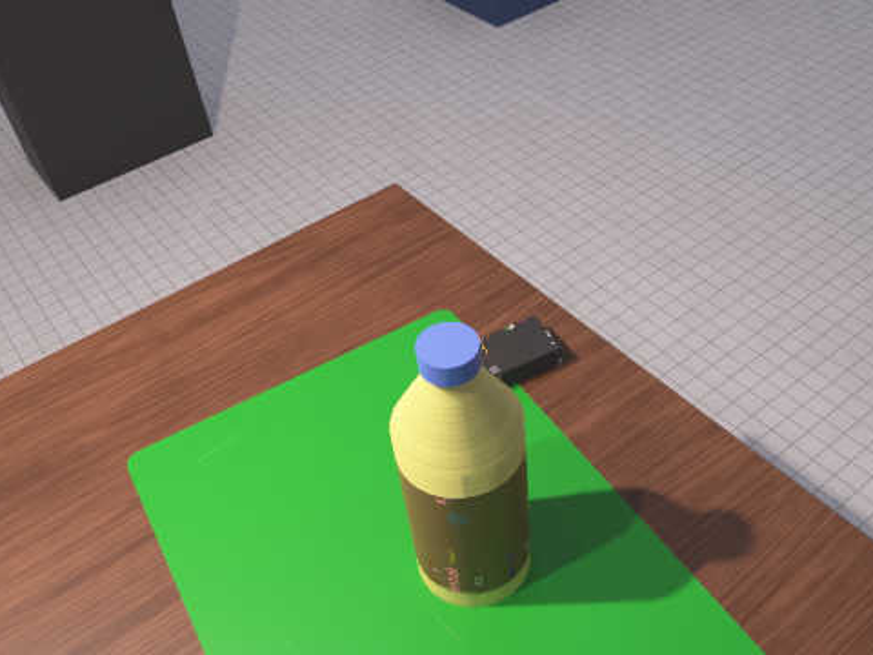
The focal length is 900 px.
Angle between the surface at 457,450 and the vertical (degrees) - 30 deg
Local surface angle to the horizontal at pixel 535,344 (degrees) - 1 deg
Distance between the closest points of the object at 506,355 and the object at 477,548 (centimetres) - 9.4 cm
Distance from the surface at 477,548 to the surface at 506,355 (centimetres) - 18.7 cm
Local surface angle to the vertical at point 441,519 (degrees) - 0 deg
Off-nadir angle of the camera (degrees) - 46 deg
